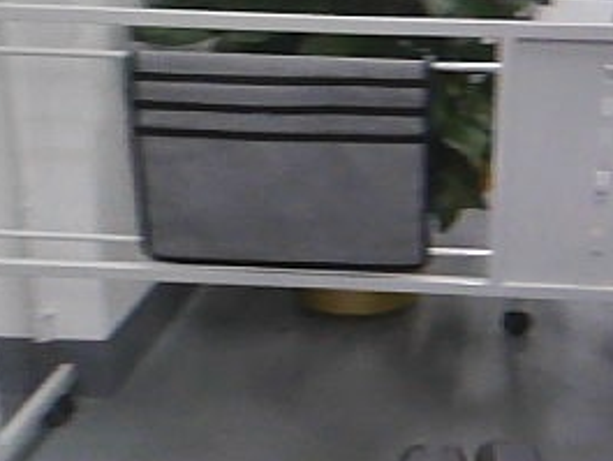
Question: farther from camera: the point at (x=410, y=434) than the point at (x=239, y=249)? (yes/no)
Answer: Yes.

Question: The point at (x=220, y=360) — depth?
Answer: 2.24 metres.

Question: what is distance of the point at (x=359, y=177) to the camera
Answer: 1.53 metres.

Question: Give me the direct distance from the point at (x=359, y=177) to the point at (x=186, y=323).
Answer: 0.97 metres.

